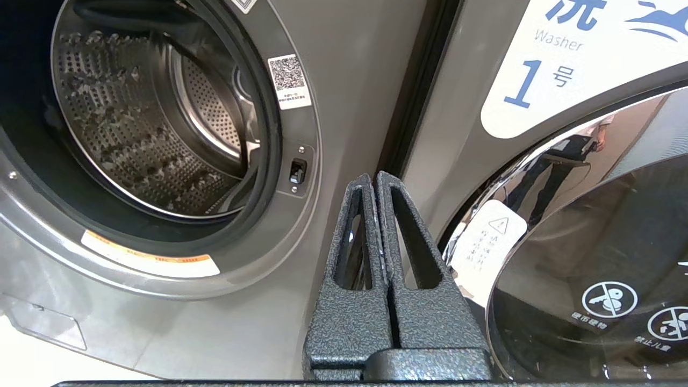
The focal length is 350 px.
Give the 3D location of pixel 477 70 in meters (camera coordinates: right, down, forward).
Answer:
(0.122, -0.113, 0.328)

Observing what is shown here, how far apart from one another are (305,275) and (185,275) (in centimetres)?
22.3

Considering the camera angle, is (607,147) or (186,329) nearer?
(607,147)

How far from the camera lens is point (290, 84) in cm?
43.3

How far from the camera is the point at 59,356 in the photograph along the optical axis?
30.02 inches

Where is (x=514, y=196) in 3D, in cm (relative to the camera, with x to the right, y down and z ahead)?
(17.6, 0.5, 36.9)

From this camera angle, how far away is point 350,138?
407 mm

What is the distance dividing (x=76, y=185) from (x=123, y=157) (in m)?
0.17

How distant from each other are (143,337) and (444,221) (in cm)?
63.0

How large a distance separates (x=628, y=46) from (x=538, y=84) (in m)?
0.07

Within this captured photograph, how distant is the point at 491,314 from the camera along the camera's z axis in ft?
1.48

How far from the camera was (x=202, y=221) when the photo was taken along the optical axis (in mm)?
652

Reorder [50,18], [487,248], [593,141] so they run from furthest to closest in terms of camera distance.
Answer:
[50,18] → [487,248] → [593,141]

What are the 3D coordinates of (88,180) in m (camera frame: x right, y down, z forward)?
(-0.463, -0.019, 0.628)

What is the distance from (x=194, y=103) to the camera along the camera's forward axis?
1003 mm

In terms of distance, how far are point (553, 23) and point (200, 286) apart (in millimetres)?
599

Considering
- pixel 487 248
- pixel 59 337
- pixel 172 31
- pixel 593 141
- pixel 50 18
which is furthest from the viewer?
pixel 172 31

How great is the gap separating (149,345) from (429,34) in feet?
2.45

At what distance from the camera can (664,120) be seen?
30.6 cm

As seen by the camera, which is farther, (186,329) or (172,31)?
(172,31)

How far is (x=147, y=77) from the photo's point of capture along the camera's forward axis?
0.92 meters

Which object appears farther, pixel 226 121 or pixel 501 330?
pixel 226 121

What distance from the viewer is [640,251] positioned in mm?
375
